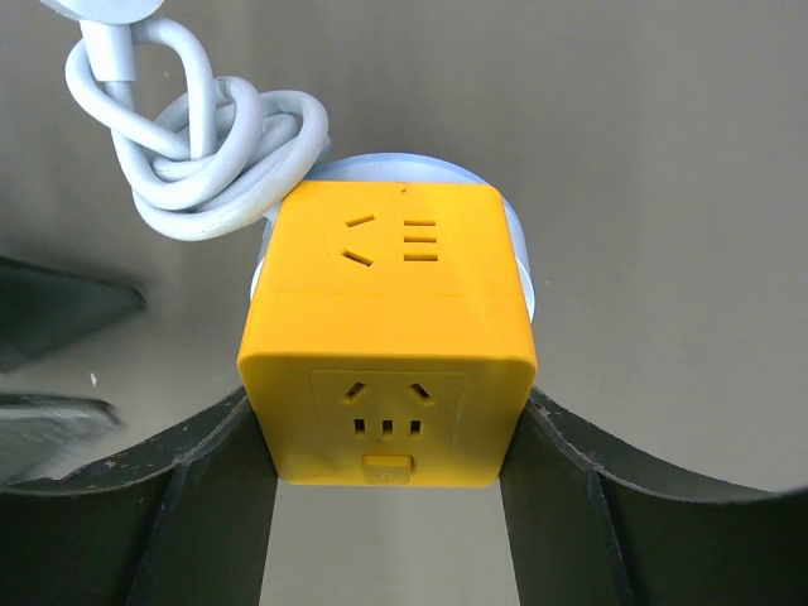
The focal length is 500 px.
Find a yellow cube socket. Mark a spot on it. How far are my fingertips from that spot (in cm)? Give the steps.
Where the fingertips would meet: pixel (391, 374), depth ≈ 14.9 cm
Yellow cube socket: pixel (388, 365), depth ≈ 9.3 cm
Ahead = object depth - fingertip depth = 9.3 - 14.9 = -5.6 cm
Right of the fingertips ≈ 0.1 cm
Down from the fingertips ≈ -0.9 cm
Total distance = √(ahead² + right² + down²) = √((-5.6)² + 0.1² + (-0.9)²) = 5.7 cm
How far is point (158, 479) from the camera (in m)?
0.07
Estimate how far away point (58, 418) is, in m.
0.16
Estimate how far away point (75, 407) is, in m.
0.16
